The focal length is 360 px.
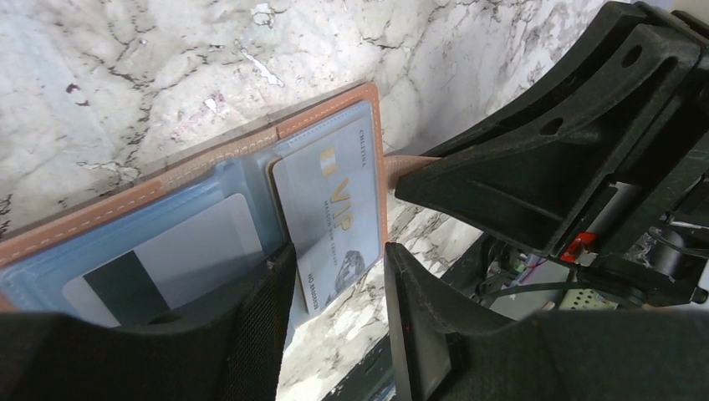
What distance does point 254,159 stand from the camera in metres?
0.130

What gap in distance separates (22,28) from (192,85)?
1.54 inches

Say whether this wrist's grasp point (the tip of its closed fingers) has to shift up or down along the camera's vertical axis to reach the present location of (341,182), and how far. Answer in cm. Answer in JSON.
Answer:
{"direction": "up", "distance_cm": 2.9}

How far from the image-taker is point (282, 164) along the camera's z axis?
136 mm

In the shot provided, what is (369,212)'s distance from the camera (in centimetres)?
18.4

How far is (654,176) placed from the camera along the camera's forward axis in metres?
0.135

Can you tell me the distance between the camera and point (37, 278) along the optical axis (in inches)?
3.67

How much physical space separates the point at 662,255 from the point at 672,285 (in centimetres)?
2.5

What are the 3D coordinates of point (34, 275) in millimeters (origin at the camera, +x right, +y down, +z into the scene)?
(-84, 18, 93)

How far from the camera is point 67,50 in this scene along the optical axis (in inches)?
3.49

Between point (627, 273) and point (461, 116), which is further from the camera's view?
point (627, 273)

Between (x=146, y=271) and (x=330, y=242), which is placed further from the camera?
(x=330, y=242)

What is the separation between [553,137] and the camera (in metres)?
0.139

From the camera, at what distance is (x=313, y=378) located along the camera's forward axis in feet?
0.698

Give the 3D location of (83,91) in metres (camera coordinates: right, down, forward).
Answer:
(-0.072, -0.030, 0.093)

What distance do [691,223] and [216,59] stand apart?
201 mm

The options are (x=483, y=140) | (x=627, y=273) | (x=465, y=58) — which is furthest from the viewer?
(x=627, y=273)

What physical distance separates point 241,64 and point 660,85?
0.139 metres

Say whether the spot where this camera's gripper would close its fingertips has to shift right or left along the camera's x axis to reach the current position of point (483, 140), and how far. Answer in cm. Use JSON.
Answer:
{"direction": "right", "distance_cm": 6.9}

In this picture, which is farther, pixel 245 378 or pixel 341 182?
pixel 341 182

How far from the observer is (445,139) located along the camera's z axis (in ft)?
0.763

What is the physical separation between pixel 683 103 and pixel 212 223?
0.164 m

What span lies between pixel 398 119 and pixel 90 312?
6.01 inches

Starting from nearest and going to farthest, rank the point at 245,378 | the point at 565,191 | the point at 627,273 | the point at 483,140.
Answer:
the point at 245,378 → the point at 565,191 → the point at 483,140 → the point at 627,273

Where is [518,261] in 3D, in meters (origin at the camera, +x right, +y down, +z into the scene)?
(0.180, 0.063, 0.405)

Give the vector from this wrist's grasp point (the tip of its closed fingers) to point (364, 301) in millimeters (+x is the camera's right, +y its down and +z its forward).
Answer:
(12, 42, 78)

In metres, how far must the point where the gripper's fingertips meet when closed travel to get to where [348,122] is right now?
0.055
